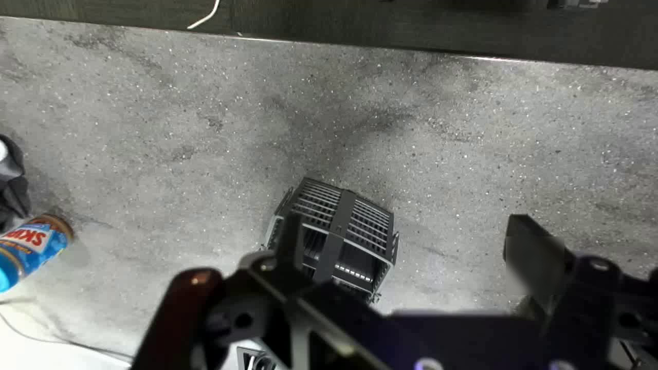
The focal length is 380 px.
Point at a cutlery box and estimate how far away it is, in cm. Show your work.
Location: (362, 219)
Opposite edges: (277, 207), (393, 265)
Size in the image = sqrt((393 - 277)^2 + (265 - 207)^2) = 130 px
Actual size ≈ 15.4 cm
Distance from the camera = focal length * actual size / size in the image = 380 * 15.4 / 130 = 45.0 cm
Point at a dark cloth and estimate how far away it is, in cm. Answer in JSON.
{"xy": [13, 192], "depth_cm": 66.3}
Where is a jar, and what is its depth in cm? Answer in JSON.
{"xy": [36, 249], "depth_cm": 62.4}
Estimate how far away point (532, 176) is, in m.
0.482
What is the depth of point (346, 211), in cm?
48.3
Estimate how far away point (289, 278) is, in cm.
10.9
